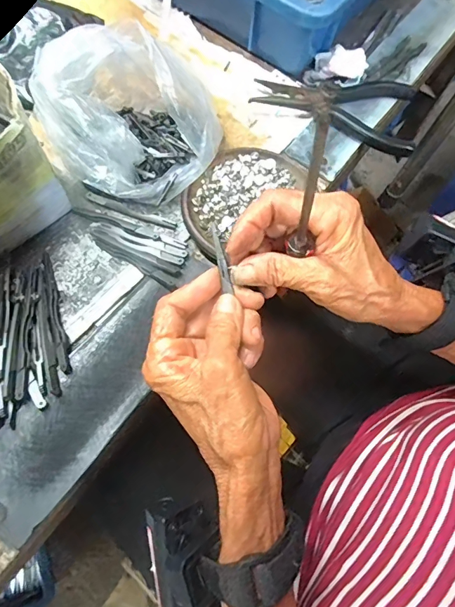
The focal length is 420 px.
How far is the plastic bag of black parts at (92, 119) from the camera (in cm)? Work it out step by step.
Edge pixels: (70, 29), (179, 194)
Actual span parallel to the image plane ~ 15.2 cm
Apparent span = sqrt((179 - 70)**2 + (194 - 29)**2) = 198 px
Depth = focal length * actual span / apparent span = 420 * 15.2 / 198 = 32.2 cm
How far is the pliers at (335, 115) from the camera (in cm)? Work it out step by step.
Edge pixels: (262, 85), (412, 142)
Actual span parallel to the image plane ~ 15.3 cm
Apparent span = sqrt((412 - 262)**2 + (142 - 85)**2) = 160 px
Depth = focal length * actual span / apparent span = 420 * 15.3 / 160 = 40.2 cm
